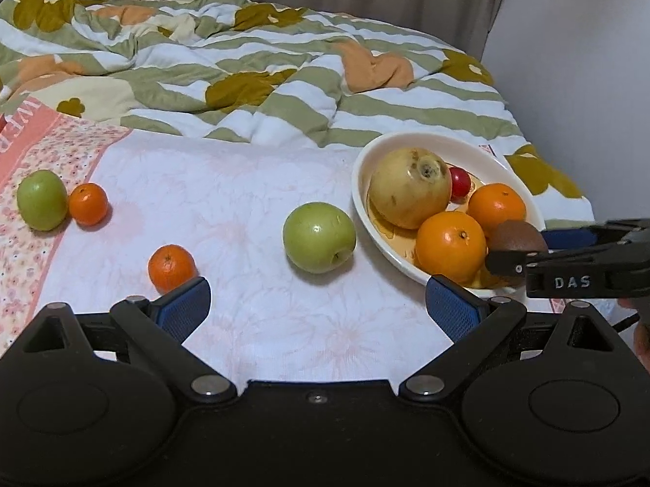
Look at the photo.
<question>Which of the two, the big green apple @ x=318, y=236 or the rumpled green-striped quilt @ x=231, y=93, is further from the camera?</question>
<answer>rumpled green-striped quilt</answer>
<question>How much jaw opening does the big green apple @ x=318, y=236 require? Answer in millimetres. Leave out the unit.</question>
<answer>54</answer>
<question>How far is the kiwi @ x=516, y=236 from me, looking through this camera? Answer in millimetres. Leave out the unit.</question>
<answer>253</answer>
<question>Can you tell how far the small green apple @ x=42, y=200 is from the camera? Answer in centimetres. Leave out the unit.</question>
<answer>24.4</answer>
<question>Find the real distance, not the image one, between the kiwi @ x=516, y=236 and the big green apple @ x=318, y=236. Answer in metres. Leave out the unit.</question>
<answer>0.154</answer>
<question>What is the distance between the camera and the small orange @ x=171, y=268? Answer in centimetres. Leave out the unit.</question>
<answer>23.7</answer>
